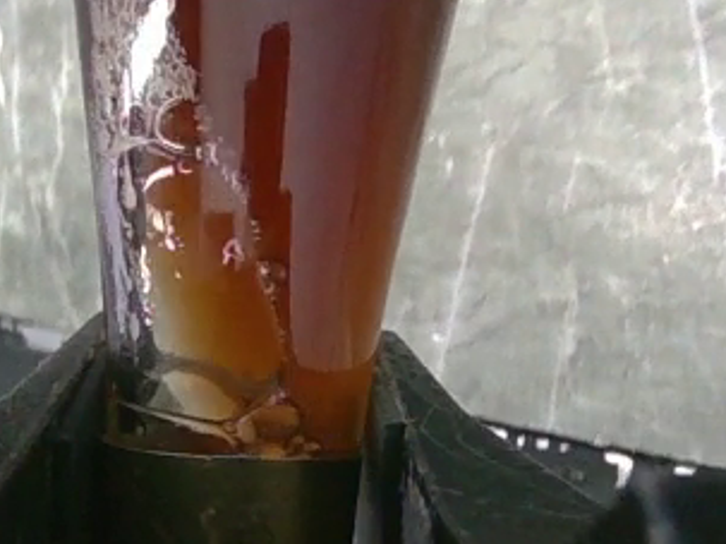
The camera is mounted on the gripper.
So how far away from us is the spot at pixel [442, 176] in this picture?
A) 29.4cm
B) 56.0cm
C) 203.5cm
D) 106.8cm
A
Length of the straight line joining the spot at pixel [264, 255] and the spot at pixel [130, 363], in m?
0.023m
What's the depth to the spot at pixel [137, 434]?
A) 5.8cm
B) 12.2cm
B
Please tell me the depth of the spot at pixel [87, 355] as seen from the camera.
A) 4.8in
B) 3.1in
A
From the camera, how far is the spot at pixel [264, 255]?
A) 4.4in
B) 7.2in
A
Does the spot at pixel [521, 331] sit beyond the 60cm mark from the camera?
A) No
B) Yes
A
